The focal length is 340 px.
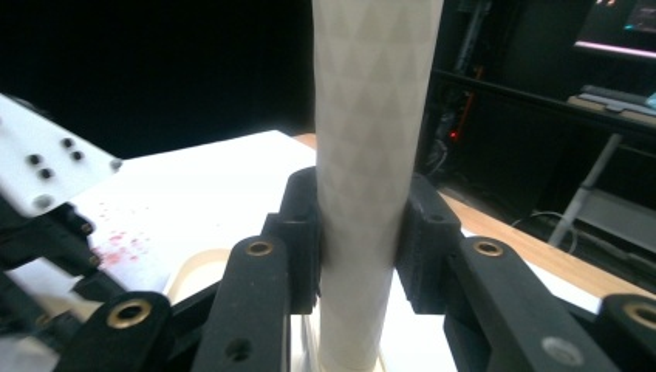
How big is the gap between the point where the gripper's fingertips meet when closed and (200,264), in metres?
0.219

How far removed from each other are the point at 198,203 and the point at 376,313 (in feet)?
1.050

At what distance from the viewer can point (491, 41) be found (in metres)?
1.759

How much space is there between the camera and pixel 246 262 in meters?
0.066

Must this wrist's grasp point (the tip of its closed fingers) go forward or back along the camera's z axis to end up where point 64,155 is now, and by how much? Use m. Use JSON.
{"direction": "forward", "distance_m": 0.045}

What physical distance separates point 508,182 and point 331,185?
1.871 meters

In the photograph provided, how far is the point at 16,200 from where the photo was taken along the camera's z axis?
13.4cm

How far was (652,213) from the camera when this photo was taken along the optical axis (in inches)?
49.33

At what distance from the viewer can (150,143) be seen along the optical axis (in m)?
1.183

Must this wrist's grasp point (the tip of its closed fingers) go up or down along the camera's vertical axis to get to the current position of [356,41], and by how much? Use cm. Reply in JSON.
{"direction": "up", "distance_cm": 3.3}

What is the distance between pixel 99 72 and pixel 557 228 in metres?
1.783

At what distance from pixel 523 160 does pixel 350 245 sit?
180.7 centimetres

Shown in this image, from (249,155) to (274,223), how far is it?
44.2 cm

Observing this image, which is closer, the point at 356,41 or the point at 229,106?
the point at 356,41

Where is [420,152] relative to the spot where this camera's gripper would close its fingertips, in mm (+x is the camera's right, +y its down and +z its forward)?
(487, -183, 1689)

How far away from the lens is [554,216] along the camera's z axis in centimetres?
153.3

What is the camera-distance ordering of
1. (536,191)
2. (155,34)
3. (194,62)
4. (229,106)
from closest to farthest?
(155,34) → (194,62) → (229,106) → (536,191)

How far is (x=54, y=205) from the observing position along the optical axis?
145mm

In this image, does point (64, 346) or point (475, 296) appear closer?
point (475, 296)

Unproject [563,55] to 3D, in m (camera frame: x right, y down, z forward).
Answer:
(1.058, -0.584, 1.492)

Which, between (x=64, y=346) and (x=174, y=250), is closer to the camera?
(x=64, y=346)

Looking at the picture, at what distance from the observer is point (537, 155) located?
5.105 ft

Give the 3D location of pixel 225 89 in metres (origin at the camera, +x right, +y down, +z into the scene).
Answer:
(-0.402, -0.379, 1.319)

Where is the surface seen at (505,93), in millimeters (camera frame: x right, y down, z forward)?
(513, -265, 966)

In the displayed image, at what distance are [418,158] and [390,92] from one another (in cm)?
181.3

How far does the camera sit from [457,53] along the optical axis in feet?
6.075

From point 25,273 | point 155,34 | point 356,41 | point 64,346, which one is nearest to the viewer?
point 356,41
